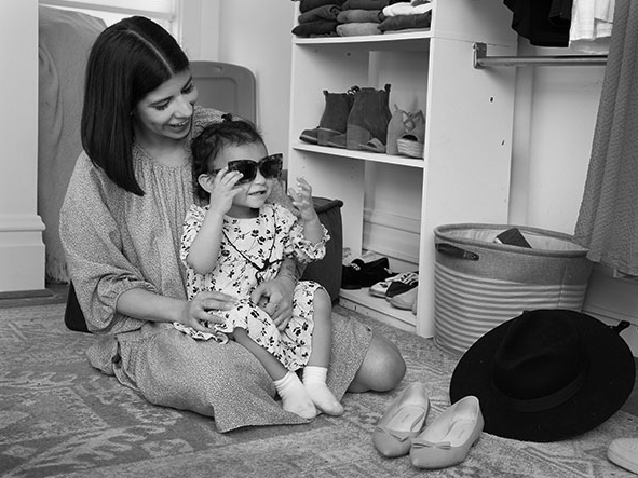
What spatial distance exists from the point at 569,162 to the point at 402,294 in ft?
2.03

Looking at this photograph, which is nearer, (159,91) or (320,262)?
(159,91)

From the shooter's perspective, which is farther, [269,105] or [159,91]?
[269,105]

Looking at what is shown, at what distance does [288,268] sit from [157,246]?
0.97 ft

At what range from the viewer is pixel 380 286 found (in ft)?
9.59

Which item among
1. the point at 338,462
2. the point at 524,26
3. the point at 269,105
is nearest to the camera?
the point at 338,462

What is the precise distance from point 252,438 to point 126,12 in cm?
244

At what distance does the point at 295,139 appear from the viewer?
3.11 metres

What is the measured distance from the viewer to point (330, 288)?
284cm

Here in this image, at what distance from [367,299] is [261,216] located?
895mm

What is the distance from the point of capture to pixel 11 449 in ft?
5.54

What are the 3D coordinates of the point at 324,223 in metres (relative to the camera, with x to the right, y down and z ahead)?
(0.02, -0.05, 2.83)

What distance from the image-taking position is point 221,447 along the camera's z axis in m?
1.73

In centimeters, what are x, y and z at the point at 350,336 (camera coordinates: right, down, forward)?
(7, 22, 209)

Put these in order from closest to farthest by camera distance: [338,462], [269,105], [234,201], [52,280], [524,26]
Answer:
1. [338,462]
2. [234,201]
3. [524,26]
4. [52,280]
5. [269,105]

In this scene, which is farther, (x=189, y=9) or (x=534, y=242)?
(x=189, y=9)

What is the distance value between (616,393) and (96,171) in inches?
46.4

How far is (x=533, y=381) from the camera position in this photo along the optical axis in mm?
1798

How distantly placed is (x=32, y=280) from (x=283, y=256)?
122cm

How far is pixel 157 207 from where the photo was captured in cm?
208

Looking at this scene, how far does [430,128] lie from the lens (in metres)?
2.53

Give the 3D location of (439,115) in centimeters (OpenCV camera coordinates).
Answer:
(33, -34, 254)

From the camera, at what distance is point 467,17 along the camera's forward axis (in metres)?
2.58
